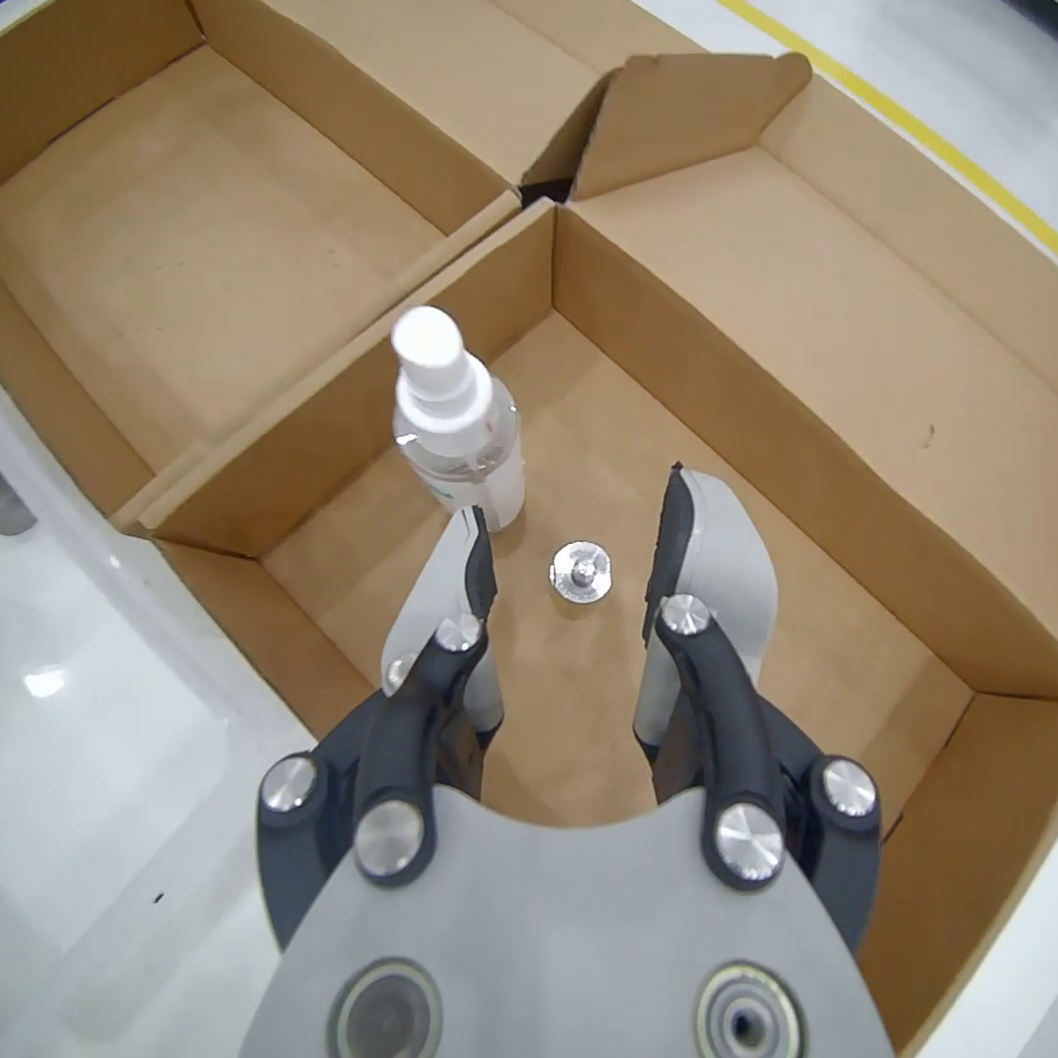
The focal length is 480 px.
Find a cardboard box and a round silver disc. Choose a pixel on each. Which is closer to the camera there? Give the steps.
Cardboard box: at (194, 207), depth ≈ 26.7 cm
Round silver disc: at (582, 567), depth ≈ 22.0 cm
Depths: 22.0 < 26.7
Closer to the camera: round silver disc
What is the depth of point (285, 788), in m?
0.065
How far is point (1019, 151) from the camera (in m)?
1.275
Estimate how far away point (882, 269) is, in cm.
28.5
